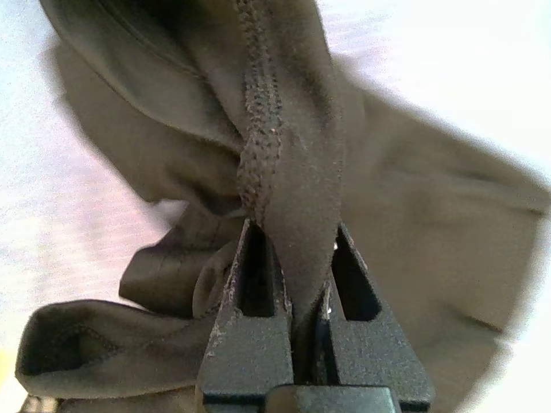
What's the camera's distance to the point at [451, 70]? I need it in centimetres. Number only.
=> 29.1
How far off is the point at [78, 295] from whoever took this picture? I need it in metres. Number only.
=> 0.261
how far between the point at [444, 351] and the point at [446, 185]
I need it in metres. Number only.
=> 0.122
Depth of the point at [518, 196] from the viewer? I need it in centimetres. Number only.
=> 28.4
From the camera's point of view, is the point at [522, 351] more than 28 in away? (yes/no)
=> no
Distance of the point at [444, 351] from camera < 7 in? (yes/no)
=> no
